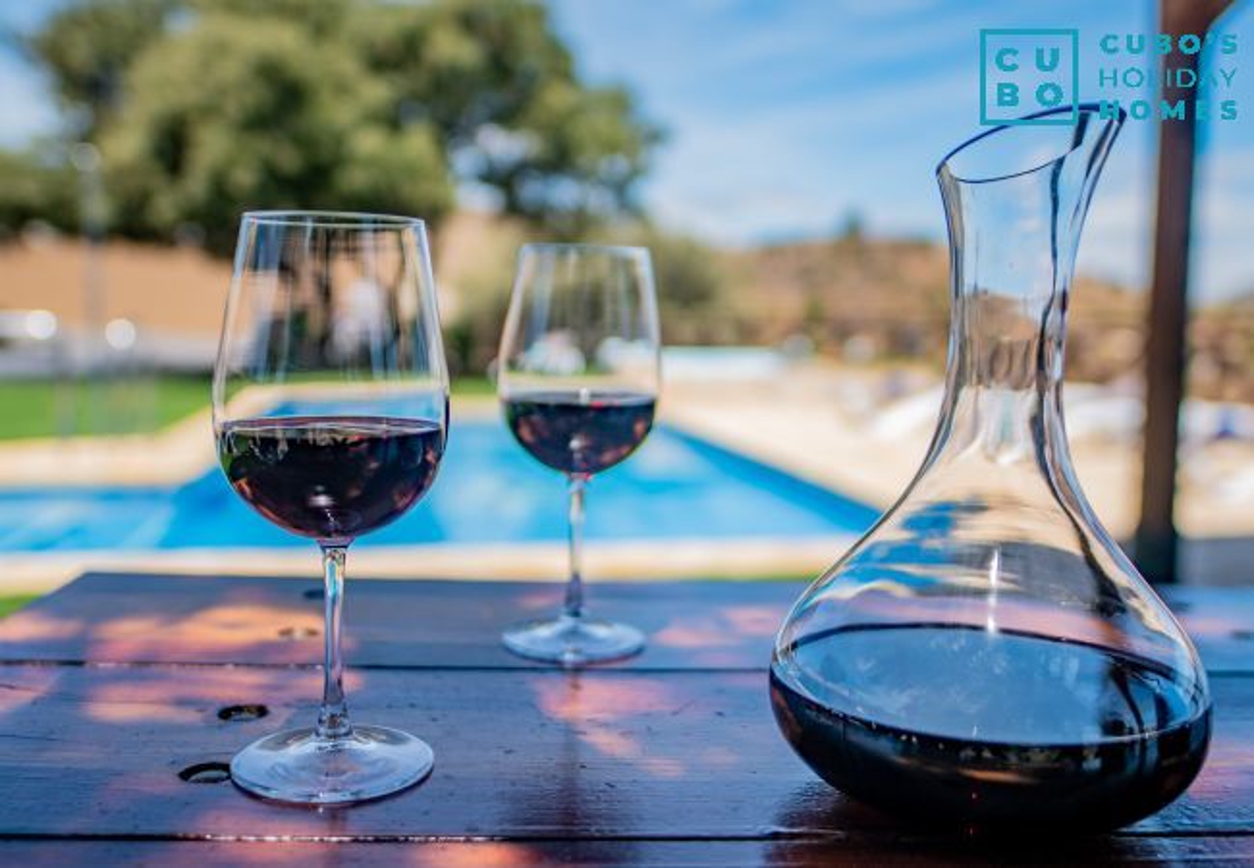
Bigger in real life: the decanter neck or the wine glass at pixel (330, 444)? Format: JSON
Answer:
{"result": "wine glass"}
From this photo, how wide is the wine glass at pixel (330, 444)? In m, please. Roughly is fine. Format: JSON
Answer:
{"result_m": 0.08}
Held next to each other, which is bigger, the glass decanter or the wine glass stem at pixel (332, 649)? Format: JSON
Answer:
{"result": "glass decanter"}
distance the wine glass stem at pixel (332, 649) and the glass decanter at pixel (998, 556)
In m, please. Roughly is fine. Format: JSON
Answer:
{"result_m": 0.24}
